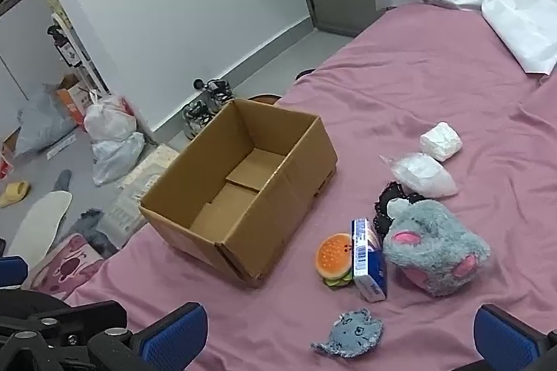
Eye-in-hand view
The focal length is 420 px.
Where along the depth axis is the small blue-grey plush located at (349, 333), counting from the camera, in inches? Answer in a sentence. From the viewpoint of this photo, the small blue-grey plush located at (349, 333) is 14.8 inches away.
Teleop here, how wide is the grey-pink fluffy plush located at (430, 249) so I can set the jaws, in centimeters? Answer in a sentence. For the grey-pink fluffy plush located at (430, 249), the width is 9.6 centimeters.
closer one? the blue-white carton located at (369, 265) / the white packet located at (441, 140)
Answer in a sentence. Between the blue-white carton located at (369, 265) and the white packet located at (441, 140), the one closer to the camera is the blue-white carton.
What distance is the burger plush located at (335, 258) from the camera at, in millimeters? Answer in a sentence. From the lens, the burger plush located at (335, 258) is about 433 millimeters away.
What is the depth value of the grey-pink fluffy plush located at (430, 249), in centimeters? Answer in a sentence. In this image, the depth of the grey-pink fluffy plush located at (430, 249) is roughly 36.8 centimeters.
